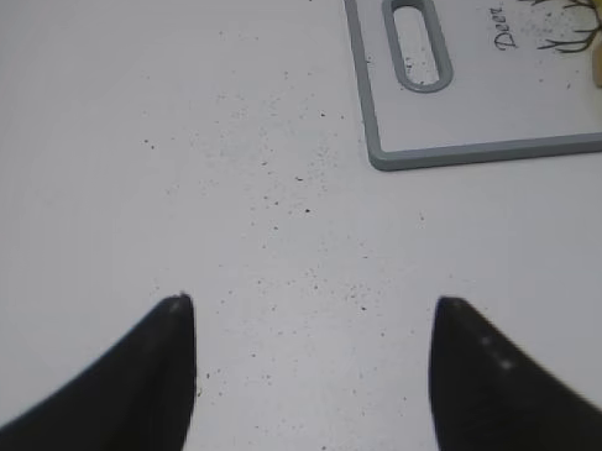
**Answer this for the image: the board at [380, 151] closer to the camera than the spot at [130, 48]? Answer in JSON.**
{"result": true}

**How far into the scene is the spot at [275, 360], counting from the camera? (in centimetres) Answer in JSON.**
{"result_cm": 34.5}

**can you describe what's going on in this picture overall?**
it's a view down at a pale, dark-speckled surface that's mostly empty. a light board with a grey rim and a handle slot is in the upper right, with some dark twig-like shapes and a bit of something yellowish-tan near the corner. blurry dark gripper fingers poke in from the bottom.

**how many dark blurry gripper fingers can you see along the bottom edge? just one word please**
two

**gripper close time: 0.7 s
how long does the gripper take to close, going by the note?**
0.7 seconds

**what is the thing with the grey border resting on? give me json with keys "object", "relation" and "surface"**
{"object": "cutting board with a grey border", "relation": "on", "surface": "white speckled surface"}

